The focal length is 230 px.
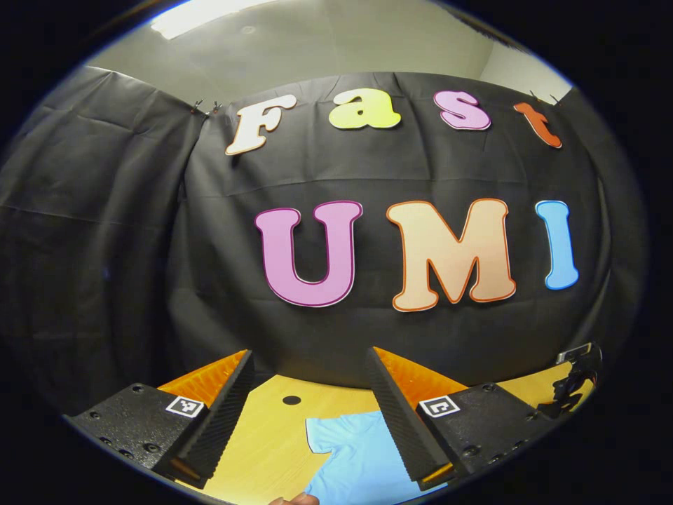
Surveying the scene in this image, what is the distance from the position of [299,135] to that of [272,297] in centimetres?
58.6

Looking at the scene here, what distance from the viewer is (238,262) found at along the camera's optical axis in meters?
0.620

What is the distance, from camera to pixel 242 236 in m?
0.620

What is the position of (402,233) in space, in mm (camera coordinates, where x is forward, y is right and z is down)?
(505, 153, -49)

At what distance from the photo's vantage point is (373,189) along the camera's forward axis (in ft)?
1.791

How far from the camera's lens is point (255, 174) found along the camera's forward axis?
64.0 cm

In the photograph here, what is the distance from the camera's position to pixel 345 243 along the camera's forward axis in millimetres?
527

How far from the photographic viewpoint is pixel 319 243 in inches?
21.97

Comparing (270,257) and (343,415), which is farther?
(270,257)

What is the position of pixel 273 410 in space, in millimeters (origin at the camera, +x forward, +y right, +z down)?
(417, -147, 458)

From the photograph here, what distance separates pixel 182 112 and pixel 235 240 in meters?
0.844

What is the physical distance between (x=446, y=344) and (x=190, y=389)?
55.8cm

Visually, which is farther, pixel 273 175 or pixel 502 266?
pixel 273 175

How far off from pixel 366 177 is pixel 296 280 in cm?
35.5

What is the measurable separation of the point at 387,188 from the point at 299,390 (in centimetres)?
68.0

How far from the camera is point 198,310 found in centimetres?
62.8

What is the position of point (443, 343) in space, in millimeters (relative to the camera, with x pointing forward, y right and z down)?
(471, 273, 252)

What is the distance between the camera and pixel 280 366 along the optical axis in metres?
0.614

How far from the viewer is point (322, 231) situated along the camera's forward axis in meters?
0.556

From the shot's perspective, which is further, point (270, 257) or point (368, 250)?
point (270, 257)

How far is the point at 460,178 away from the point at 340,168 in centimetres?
33.1
